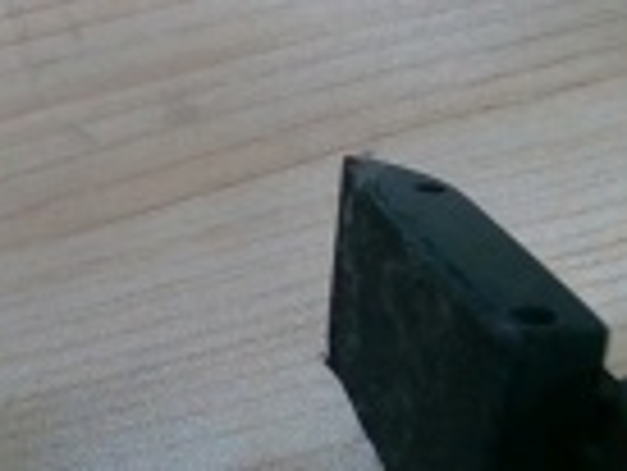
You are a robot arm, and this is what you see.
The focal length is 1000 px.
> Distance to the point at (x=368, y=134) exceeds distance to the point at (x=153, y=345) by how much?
1.0 in.
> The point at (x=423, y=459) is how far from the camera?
3.6 in.
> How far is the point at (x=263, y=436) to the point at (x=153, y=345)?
0.7 in.
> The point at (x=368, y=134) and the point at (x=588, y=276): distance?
1.4 in.
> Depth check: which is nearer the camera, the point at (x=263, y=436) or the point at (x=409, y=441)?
The point at (x=409, y=441).
